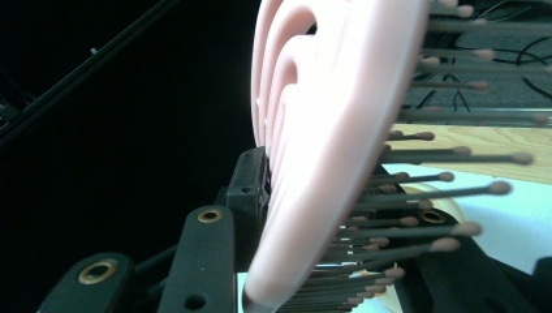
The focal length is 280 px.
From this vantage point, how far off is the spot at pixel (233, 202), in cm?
~7.9 cm.
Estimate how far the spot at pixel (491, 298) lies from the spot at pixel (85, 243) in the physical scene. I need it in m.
~1.190 m.
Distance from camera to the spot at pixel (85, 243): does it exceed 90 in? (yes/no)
No.
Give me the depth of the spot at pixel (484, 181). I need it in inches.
~12.4 in.
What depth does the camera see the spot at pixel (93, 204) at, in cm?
~96.6 cm.
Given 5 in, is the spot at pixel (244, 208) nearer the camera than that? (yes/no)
Yes.
